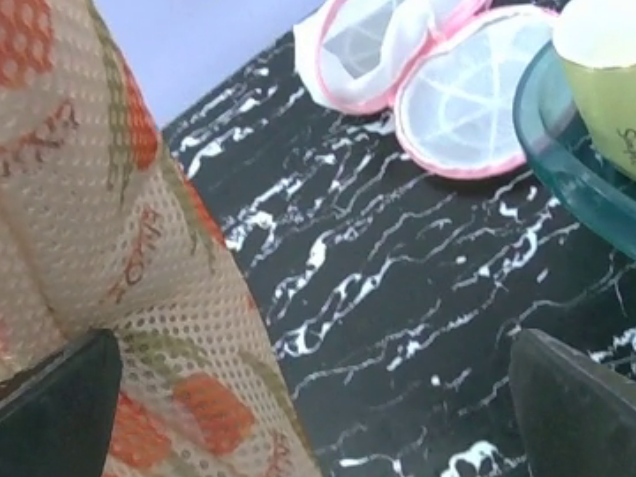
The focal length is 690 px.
Say whether the surface at [228, 234] is located less than 150 cm from the camera that shot this.
Yes
Say whether the surface at [133, 57] is located less than 200 cm from the camera that shot this.
Yes
Say whether the surface at [159, 20] is located less than 40 cm from the camera that shot this.
No
Say whether the surface at [504, 191] is located less than 30 cm from the camera that shot this.
No
